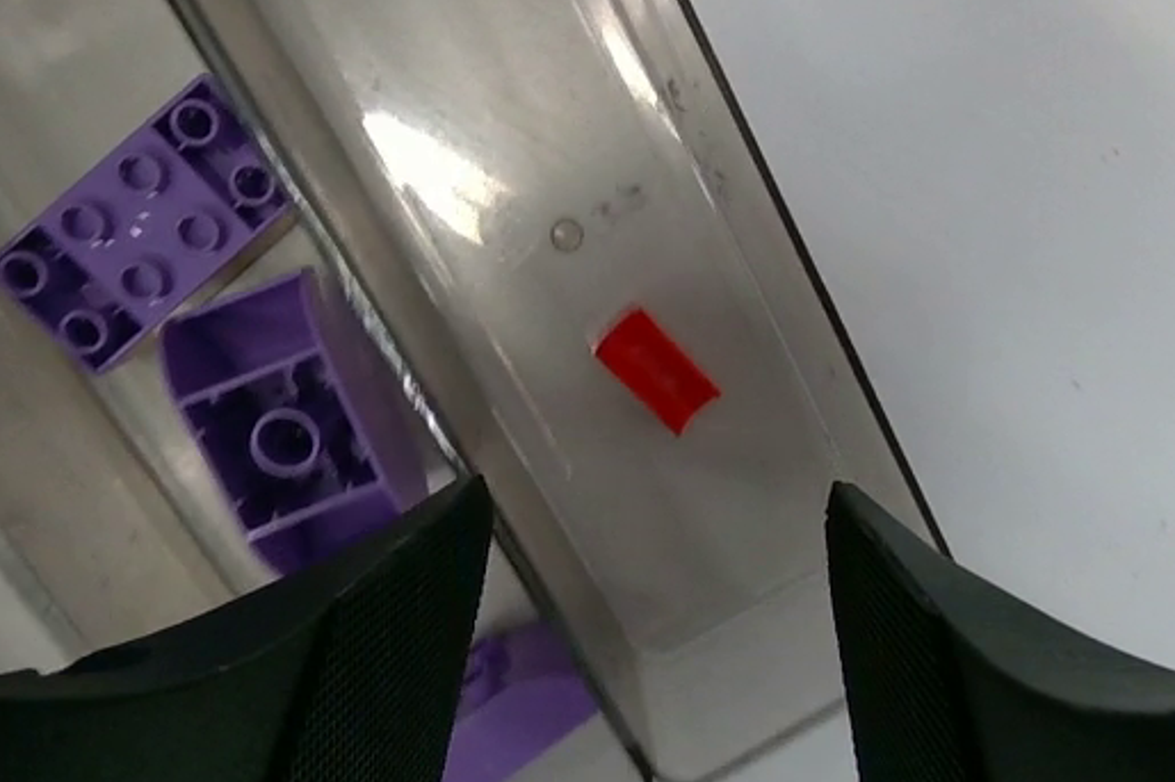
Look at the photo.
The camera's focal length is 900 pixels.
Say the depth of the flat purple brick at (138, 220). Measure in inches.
7.3 inches

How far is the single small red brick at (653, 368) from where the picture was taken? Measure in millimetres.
218 millimetres

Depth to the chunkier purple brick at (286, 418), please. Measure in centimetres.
18.1 centimetres

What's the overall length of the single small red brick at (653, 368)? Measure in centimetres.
3.1 centimetres

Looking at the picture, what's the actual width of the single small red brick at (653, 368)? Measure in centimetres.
1.6 centimetres

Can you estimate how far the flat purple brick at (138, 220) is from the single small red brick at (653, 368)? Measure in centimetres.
11.6 centimetres

